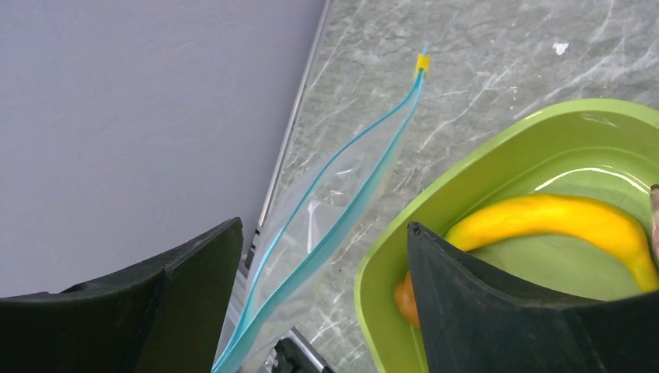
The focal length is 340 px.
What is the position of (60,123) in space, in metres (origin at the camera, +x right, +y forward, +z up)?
(-0.331, 0.400, 0.074)

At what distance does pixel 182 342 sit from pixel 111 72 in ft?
1.439

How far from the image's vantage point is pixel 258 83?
1.784 feet

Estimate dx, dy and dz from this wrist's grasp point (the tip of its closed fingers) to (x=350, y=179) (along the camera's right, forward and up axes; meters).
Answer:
(0.026, 0.303, 0.025)

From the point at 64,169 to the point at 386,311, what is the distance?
427 millimetres

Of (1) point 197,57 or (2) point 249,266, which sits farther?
(2) point 249,266

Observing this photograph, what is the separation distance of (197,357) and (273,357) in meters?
0.461

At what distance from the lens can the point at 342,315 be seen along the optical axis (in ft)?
1.452

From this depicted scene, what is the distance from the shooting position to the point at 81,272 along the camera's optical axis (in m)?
0.476

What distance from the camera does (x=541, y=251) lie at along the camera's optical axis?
0.289 m

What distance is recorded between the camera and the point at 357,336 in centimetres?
42.3

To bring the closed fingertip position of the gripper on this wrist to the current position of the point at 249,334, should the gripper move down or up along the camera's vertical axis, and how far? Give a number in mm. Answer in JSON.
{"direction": "down", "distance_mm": 65}

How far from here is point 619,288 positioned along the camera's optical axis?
25.2cm

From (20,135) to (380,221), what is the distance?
429 millimetres

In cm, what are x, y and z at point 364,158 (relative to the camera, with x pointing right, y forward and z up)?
(3.7, 44.0, 3.4)

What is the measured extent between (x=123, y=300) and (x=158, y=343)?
0.063ft

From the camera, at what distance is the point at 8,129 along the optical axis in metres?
0.373

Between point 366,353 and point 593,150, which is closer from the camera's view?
point 593,150

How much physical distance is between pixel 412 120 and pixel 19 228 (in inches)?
19.62

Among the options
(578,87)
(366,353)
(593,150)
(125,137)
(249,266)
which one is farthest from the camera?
(249,266)

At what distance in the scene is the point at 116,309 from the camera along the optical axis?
65mm

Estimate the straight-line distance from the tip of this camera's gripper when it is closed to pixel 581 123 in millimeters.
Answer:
204

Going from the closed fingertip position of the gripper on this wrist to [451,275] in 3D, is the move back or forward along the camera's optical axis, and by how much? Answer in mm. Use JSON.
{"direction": "back", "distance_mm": 59}

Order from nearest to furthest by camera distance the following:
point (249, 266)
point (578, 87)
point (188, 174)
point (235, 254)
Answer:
point (235, 254)
point (578, 87)
point (188, 174)
point (249, 266)

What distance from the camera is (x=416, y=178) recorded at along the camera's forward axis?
0.385 metres

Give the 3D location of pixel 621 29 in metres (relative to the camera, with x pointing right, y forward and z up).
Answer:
(0.230, 0.269, 0.125)
